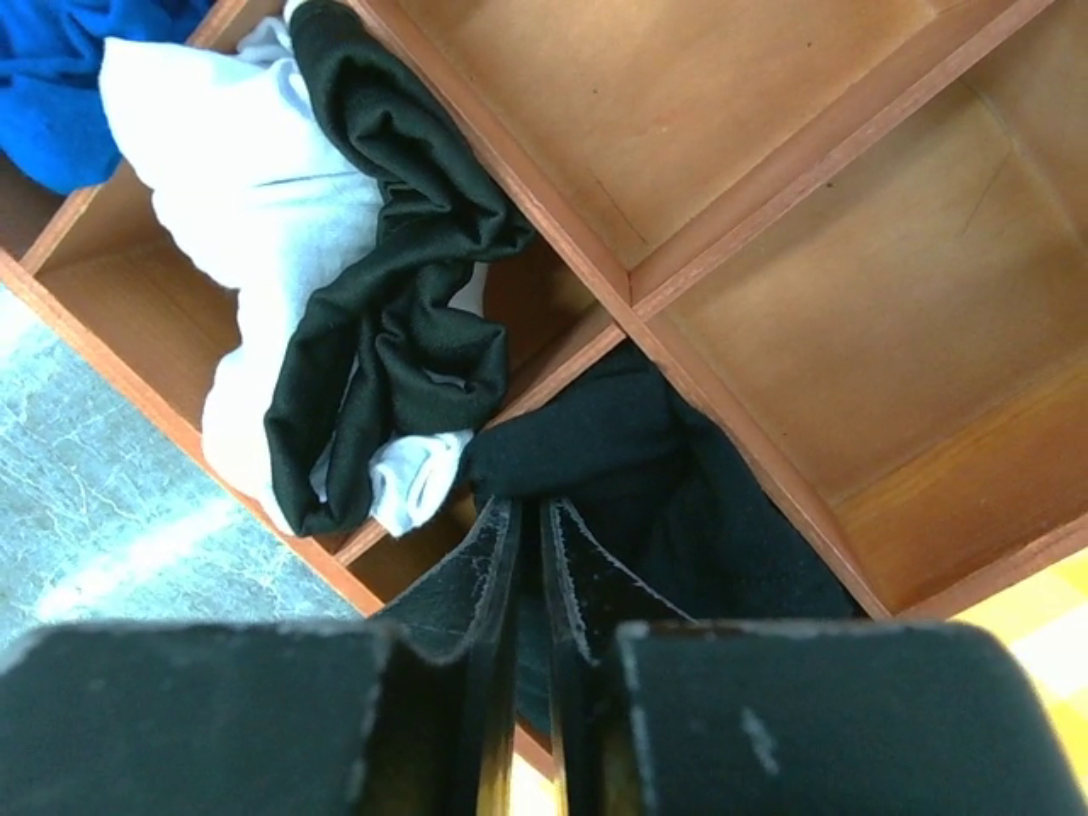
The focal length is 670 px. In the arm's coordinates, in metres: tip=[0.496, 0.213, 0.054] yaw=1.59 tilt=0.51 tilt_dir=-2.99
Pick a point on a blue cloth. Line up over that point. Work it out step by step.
Blue cloth: pixel (55, 131)
Going straight down, the gripper lands at: (532, 502)
Gap right in the picture ≈ -0.078 m
Gap up in the picture ≈ 0.077 m
Picture right, in the arm's axes = (cos(yaw), sin(yaw)) = (cos(1.59), sin(1.59)) = (-0.019, 1.000)
Picture up, in the arm's axes = (-sin(yaw), cos(yaw)) = (-1.000, -0.019)
Move = gap right × picture right + gap up × picture up = -0.078 × (-0.019, 1.000) + 0.077 × (-1.000, -0.019) = (-0.076, -0.079) m
New position = tip + move = (0.496, 0.213) + (-0.076, -0.079) = (0.420, 0.134) m
Distance to move = √((-0.076)² + (-0.079)²) = 0.110 m
Lined up already (within 0.02 m)? 0.110 ≥ 0.02, so no
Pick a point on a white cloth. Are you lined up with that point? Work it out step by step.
White cloth: pixel (259, 199)
Going straight down, the gripper lands at: (532, 502)
Gap right in the picture ≈ -0.048 m
Gap up in the picture ≈ 0.065 m
Picture right, in the arm's axes = (cos(yaw), sin(yaw)) = (cos(1.59), sin(1.59)) = (-0.019, 1.000)
Picture up, in the arm's axes = (-sin(yaw), cos(yaw)) = (-1.000, -0.019)
Move = gap right × picture right + gap up × picture up = -0.048 × (-0.019, 1.000) + 0.065 × (-1.000, -0.019) = (-0.064, -0.049) m
New position = tip + move = (0.496, 0.213) + (-0.064, -0.049) = (0.432, 0.164) m
Distance to move = √((-0.064)² + (-0.049)²) = 0.081 m
Lined up (within 0.02 m)? 0.081 ≥ 0.02, so no
